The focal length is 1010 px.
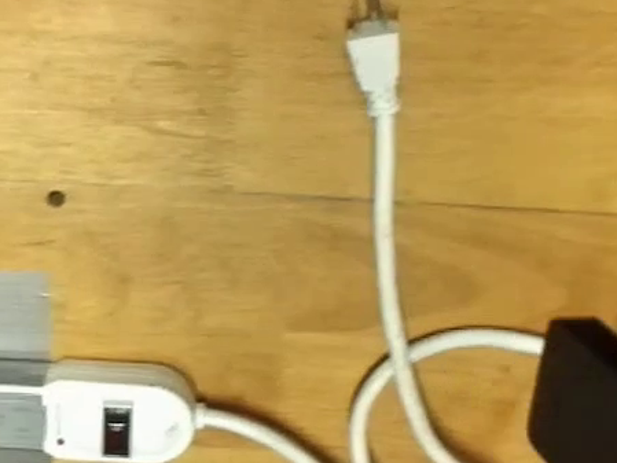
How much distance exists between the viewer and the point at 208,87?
0.49m

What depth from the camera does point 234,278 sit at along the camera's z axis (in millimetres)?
531

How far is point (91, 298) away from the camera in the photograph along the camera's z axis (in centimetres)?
53.0

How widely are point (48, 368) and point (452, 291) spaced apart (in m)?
0.22

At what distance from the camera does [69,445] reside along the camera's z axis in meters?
0.53

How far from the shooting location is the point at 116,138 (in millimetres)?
498

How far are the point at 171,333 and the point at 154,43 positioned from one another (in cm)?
15.6

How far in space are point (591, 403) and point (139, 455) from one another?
410 millimetres

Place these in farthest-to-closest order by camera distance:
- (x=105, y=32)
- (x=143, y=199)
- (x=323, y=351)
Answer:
(x=323, y=351), (x=143, y=199), (x=105, y=32)

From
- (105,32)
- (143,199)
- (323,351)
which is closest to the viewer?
(105,32)

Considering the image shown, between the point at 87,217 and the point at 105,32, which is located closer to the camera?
the point at 105,32

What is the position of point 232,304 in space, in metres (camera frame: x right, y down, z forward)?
(-0.040, 0.039, 0.538)

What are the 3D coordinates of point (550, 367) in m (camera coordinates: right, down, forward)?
(0.037, 0.022, 0.169)

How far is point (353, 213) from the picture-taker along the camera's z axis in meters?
0.52

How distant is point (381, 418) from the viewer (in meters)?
0.57

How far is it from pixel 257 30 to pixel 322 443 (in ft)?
0.76

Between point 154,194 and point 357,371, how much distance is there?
148mm

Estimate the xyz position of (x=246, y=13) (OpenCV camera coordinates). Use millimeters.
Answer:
(-30, -101, 481)

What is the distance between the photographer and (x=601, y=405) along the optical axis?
6.03 inches

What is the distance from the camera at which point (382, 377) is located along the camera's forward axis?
551mm

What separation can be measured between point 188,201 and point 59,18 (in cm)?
11.0

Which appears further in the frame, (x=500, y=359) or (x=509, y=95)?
(x=500, y=359)

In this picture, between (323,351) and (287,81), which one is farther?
(323,351)
